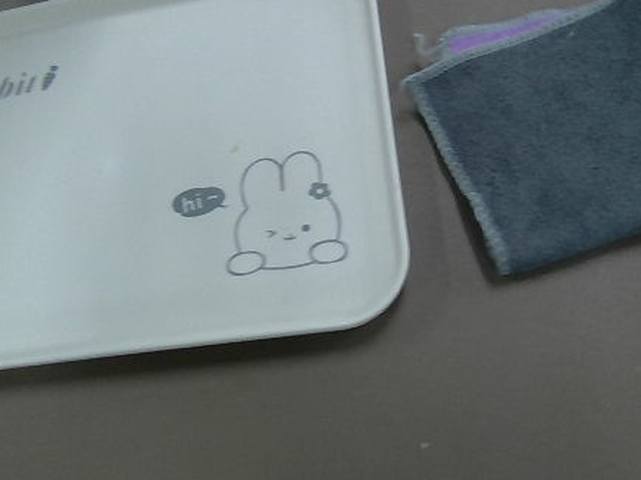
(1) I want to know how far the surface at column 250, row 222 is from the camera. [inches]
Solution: 13.3
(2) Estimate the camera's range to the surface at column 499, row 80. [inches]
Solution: 13.0
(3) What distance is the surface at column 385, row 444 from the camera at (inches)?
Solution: 11.3
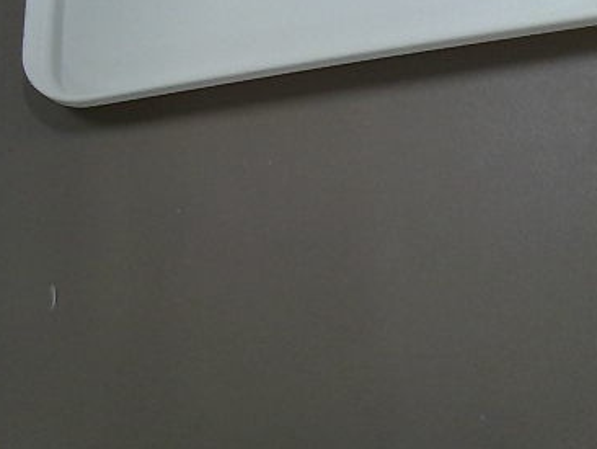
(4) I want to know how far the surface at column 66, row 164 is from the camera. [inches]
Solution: 13.7
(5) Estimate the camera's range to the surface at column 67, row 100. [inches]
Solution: 13.8
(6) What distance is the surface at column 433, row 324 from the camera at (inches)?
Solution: 11.6
